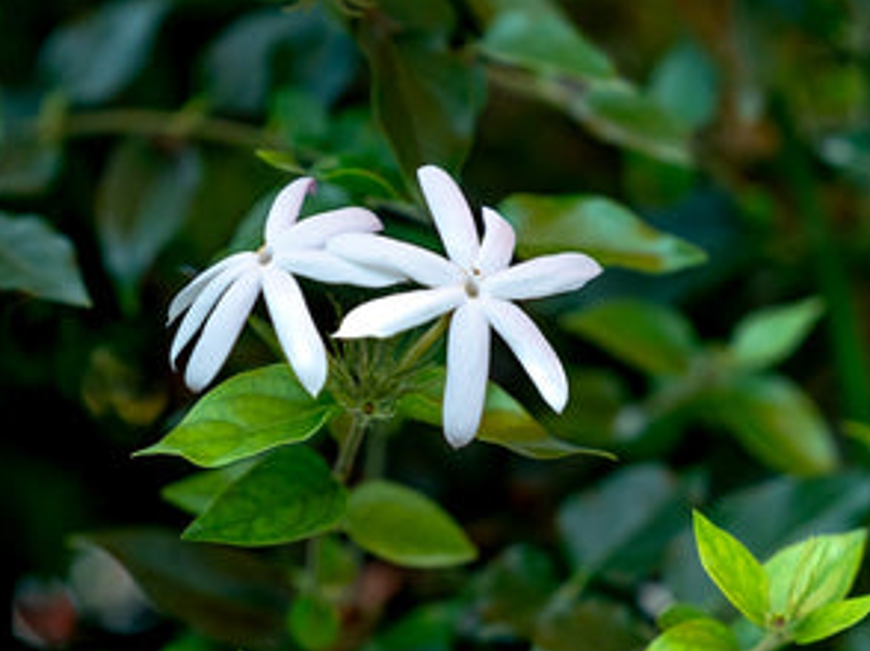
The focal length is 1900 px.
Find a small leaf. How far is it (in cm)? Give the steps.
Location: (596, 232)
Endpoints: (501, 208), (705, 258)
Span in pixels = √((705 - 501)² + (258 - 208)²) = 210 px
Real span ≈ 3.5 cm
Distance from the camera = focal length · real span / span in pixels = 1900 · 3.5 / 210 = 31.7 cm
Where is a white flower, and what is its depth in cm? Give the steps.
Location: (469, 300)
Endpoints: (359, 235), (563, 406)
Span in pixels = √((563 - 359)² + (406 - 235)²) = 266 px
Real span ≈ 3.9 cm
Distance from the camera = focal length · real span / span in pixels = 1900 · 3.9 / 266 = 27.9 cm
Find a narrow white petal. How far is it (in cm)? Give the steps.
Location: (466, 374)
Endpoints: (457, 448), (471, 303)
Span in pixels = √((471 - 457)² + (448 - 303)²) = 146 px
Real span ≈ 2.1 cm
Distance from the camera = focal length · real span / span in pixels = 1900 · 2.1 / 146 = 27.3 cm
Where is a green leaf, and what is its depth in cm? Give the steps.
Location: (205, 584)
Endpoints: (81, 537), (285, 622)
Span in pixels = √((285 - 81)² + (622 - 537)²) = 221 px
Real span ≈ 3.9 cm
Distance from the camera = focal length · real span / span in pixels = 1900 · 3.9 / 221 = 33.5 cm
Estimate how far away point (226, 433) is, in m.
0.28
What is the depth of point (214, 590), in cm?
33.5
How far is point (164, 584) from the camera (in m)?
0.33
